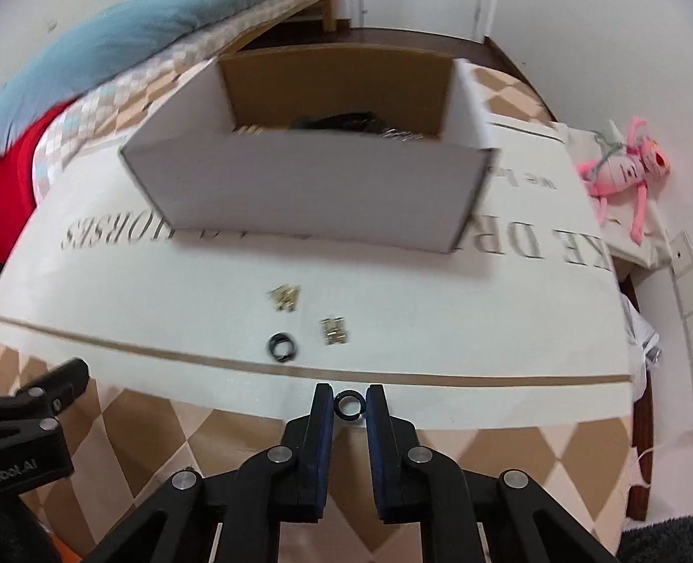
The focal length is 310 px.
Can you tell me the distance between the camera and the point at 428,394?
0.426 ft

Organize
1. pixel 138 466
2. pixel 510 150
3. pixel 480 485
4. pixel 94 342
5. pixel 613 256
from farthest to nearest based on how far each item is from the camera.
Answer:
1. pixel 613 256
2. pixel 510 150
3. pixel 94 342
4. pixel 138 466
5. pixel 480 485

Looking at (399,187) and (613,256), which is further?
(613,256)

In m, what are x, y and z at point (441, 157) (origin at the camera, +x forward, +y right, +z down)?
(0.114, 0.037, -0.050)

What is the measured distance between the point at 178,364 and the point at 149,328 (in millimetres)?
32

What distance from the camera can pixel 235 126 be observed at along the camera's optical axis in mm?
235

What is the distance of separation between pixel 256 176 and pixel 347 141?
0.159 ft

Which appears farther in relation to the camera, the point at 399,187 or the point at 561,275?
the point at 561,275

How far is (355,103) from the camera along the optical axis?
21.2 centimetres

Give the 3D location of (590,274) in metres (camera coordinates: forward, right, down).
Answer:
(0.160, 0.160, -0.010)

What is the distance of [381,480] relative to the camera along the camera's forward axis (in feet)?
0.217

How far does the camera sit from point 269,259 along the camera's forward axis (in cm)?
16.8

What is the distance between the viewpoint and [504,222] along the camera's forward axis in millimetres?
179

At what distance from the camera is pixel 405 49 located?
16.7cm

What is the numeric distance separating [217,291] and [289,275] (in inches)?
1.61

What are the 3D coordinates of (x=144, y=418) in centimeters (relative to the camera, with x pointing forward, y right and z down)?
(12.4, -10.5, 6.7)

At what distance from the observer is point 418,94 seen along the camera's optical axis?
196 mm

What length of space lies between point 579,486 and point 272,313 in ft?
0.608

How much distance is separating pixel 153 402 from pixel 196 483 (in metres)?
0.095

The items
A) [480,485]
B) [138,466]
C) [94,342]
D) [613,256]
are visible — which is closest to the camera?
[480,485]

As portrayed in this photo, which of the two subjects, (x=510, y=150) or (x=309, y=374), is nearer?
(x=309, y=374)

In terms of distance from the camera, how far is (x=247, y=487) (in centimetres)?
5.8

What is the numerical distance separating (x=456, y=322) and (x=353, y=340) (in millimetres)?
52
